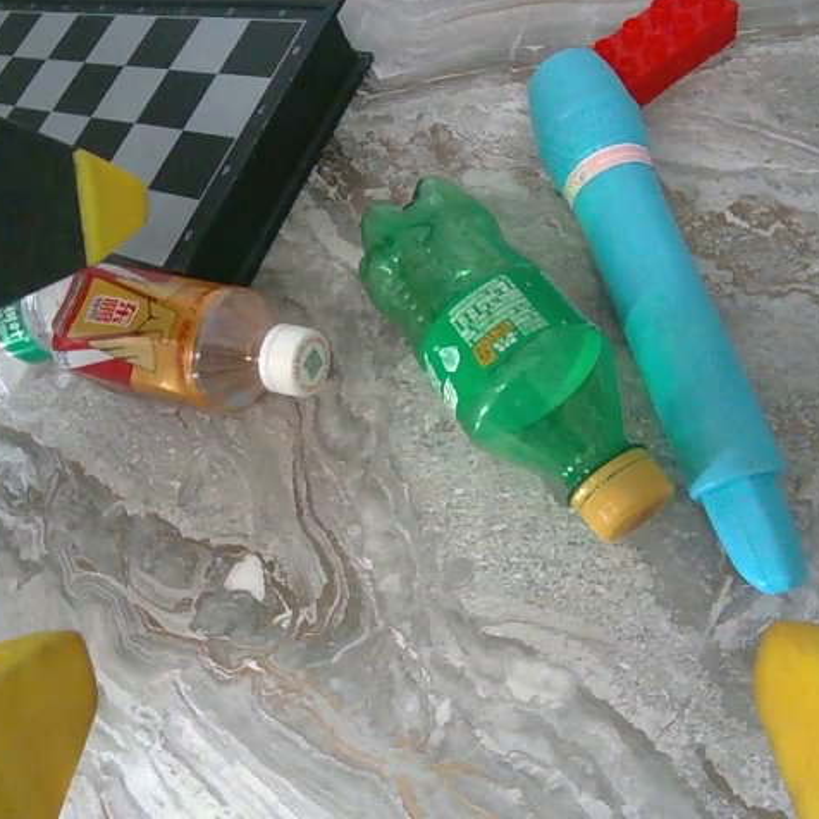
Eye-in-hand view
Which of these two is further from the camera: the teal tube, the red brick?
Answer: the red brick
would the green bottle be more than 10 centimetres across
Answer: no
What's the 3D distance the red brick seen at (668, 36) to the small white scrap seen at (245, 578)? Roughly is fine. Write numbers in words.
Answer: thirty-one centimetres
